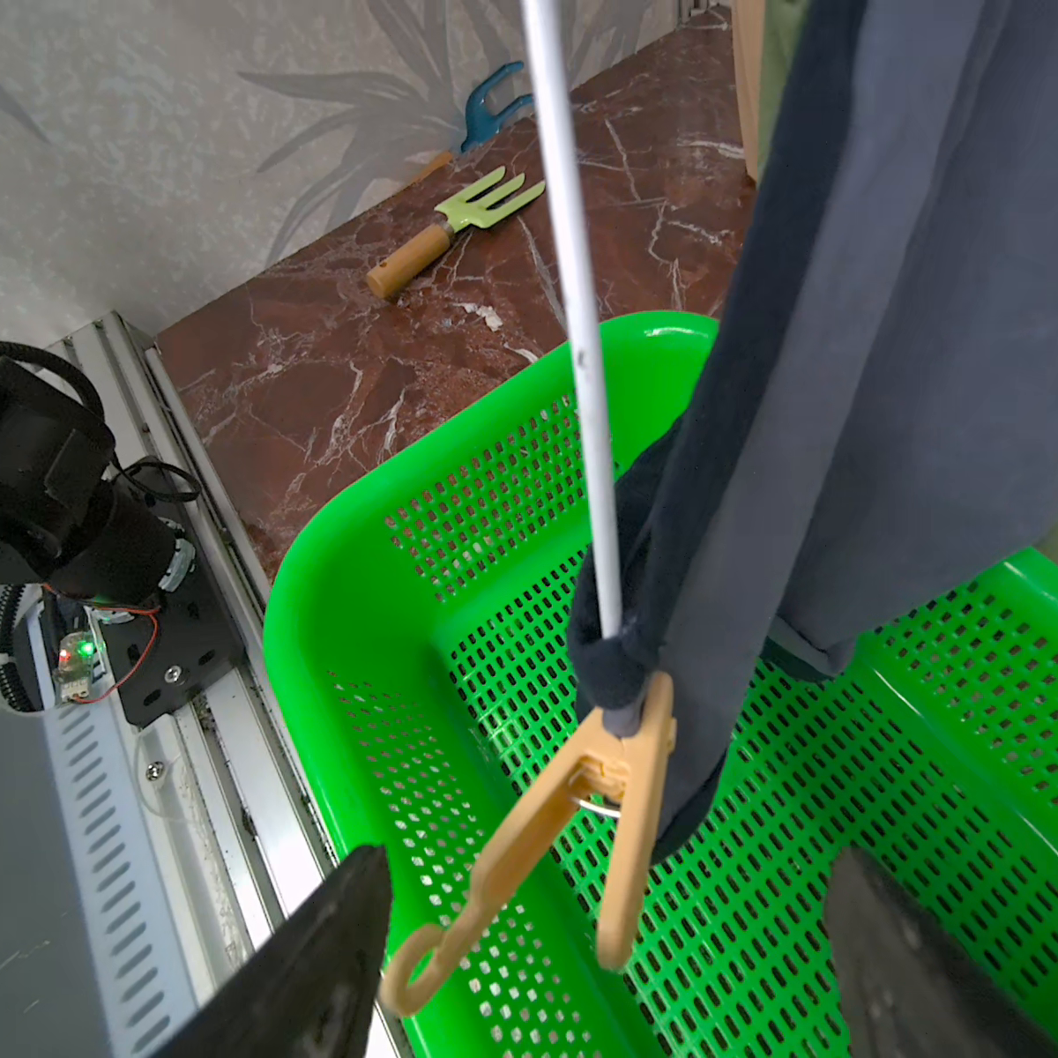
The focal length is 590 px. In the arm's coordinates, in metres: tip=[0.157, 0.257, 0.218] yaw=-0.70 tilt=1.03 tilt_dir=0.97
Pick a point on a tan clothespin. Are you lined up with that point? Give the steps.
Tan clothespin: pixel (608, 765)
Spot straight below the gripper: (619, 879)
Gap right in the picture ~ -0.003 m
Gap up in the picture ~ 0.020 m
Picture right, in the arm's axes = (cos(yaw), sin(yaw)) = (cos(-0.70), sin(-0.70)) = (0.765, -0.644)
Picture up, in the arm's axes = (-sin(yaw), cos(yaw)) = (0.644, 0.765)
Move = gap right * picture right + gap up * picture up = -0.003 * (0.765, -0.644) + 0.020 * (0.644, 0.765) = (0.011, 0.017) m
New position = tip + move = (0.157, 0.257) + (0.011, 0.017) = (0.168, 0.274) m
Length of the move = sqrt(0.011**2 + 0.017**2) = 0.02025 m
Lined up (within 0.02 m)? 0.02025 >= 0.02, so no
